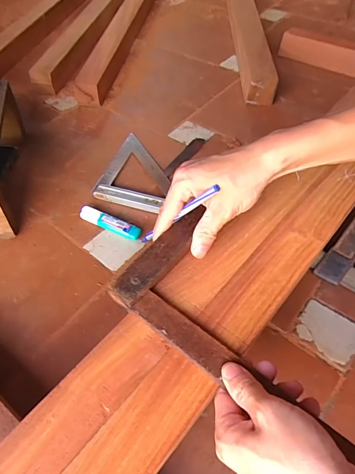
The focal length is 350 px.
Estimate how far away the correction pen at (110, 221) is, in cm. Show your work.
Edge pixels: (80, 211), (140, 236)
Physical span across the line of sight ≈ 10.6 cm
Span in pixels = √((140 − 80)² + (236 − 211)²) = 65 px
Distance = focal length × physical span ÷ span in pixels = 350 × 10.6 ÷ 65 = 57.1 cm
